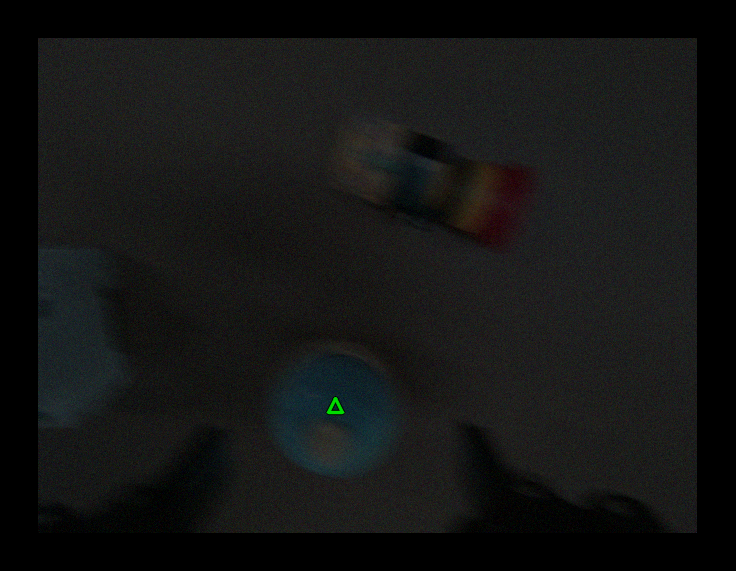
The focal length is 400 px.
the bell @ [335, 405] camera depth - 18 cm
